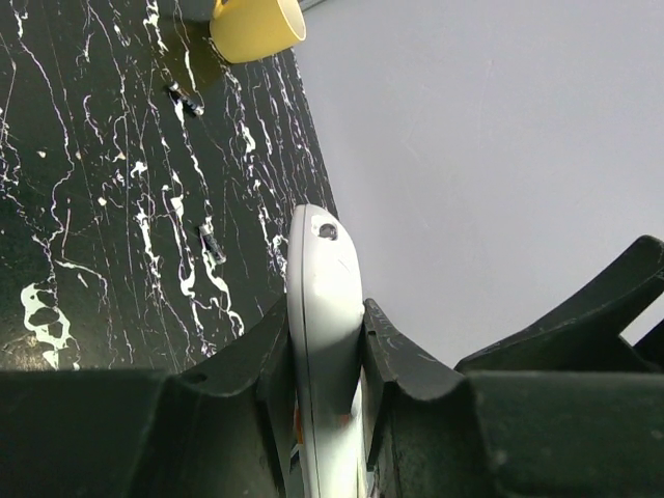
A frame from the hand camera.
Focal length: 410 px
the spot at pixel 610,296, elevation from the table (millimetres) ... 306
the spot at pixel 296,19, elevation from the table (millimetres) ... 99
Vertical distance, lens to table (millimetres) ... 261
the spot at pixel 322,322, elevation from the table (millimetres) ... 217
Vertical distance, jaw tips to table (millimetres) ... 200
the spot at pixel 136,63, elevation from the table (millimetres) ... 0
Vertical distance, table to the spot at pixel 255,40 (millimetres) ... 55
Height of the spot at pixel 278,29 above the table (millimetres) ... 89
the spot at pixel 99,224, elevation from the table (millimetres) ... 0
